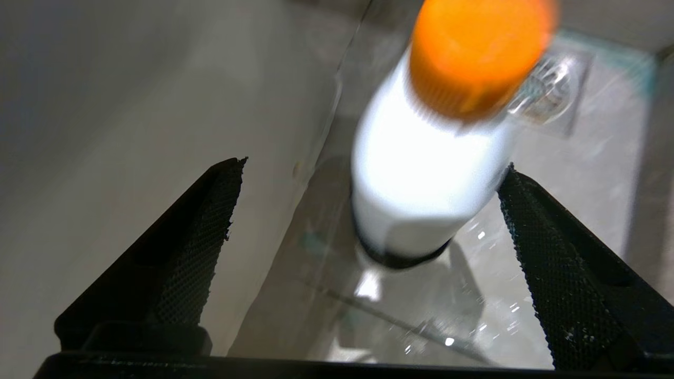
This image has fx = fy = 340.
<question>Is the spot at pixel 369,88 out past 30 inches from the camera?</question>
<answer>no</answer>
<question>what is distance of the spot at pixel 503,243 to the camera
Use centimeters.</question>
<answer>~32.0 centimeters</answer>
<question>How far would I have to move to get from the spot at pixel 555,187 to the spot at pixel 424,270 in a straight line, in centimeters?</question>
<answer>~15.2 centimeters</answer>
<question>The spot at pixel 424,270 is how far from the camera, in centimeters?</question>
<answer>~31.2 centimeters</answer>
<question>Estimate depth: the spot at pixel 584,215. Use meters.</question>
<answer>~0.314 meters</answer>
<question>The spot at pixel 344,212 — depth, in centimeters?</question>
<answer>~34.0 centimeters</answer>
